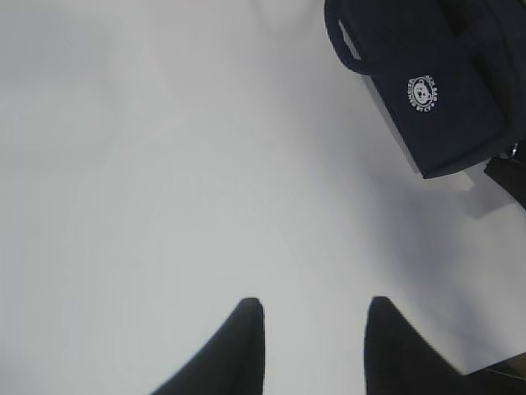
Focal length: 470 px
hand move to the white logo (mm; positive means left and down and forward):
[-94, -24, 323]
